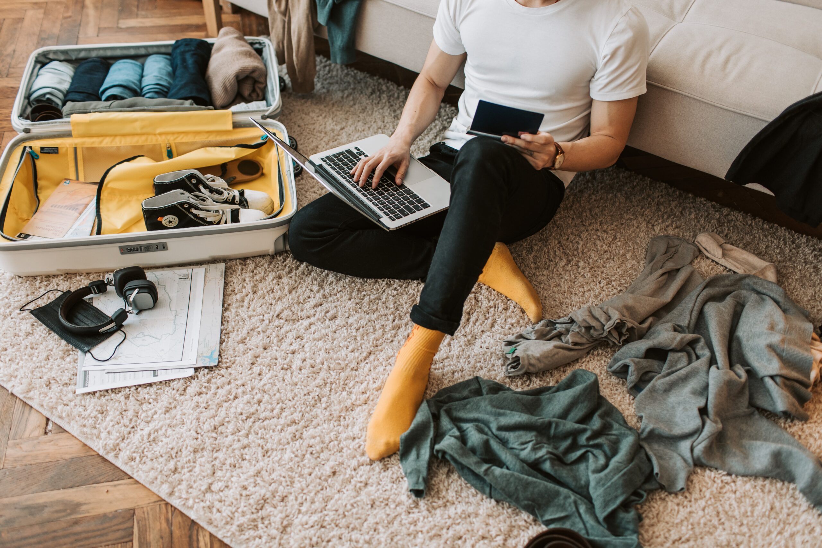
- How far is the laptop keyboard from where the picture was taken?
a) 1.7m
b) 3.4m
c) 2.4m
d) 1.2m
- a) 1.7m
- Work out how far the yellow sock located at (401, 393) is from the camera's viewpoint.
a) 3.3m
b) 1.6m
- b) 1.6m
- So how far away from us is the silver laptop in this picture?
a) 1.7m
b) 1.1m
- a) 1.7m
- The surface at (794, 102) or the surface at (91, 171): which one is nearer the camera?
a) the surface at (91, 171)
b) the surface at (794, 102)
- b) the surface at (794, 102)
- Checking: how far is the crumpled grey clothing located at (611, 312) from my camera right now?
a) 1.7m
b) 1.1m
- a) 1.7m
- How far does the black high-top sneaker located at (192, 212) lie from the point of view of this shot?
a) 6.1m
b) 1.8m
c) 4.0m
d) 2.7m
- b) 1.8m
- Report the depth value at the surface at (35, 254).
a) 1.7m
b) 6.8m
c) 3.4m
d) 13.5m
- a) 1.7m
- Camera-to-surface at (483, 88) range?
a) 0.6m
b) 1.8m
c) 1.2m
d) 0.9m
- b) 1.8m
